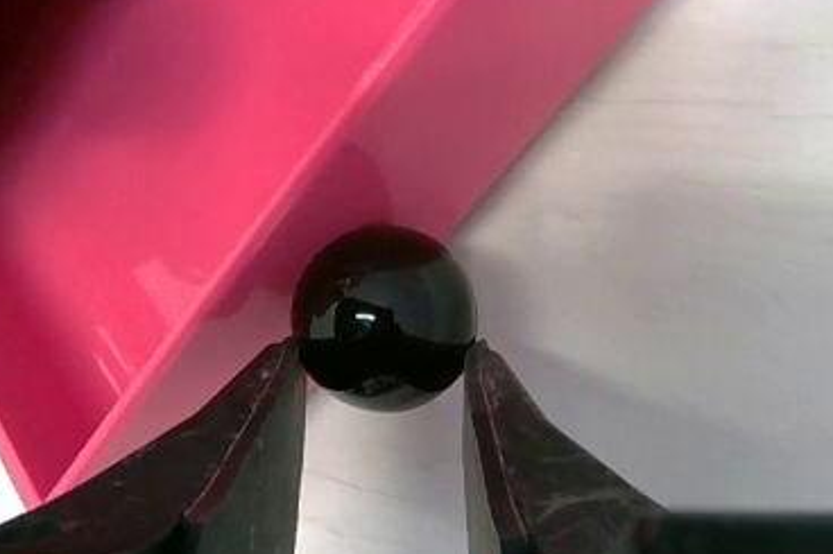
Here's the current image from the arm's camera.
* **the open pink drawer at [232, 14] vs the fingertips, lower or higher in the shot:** higher
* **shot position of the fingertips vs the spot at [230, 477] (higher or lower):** higher
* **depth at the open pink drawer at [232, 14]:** 20 centimetres
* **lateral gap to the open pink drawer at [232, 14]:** 4 centimetres to the left
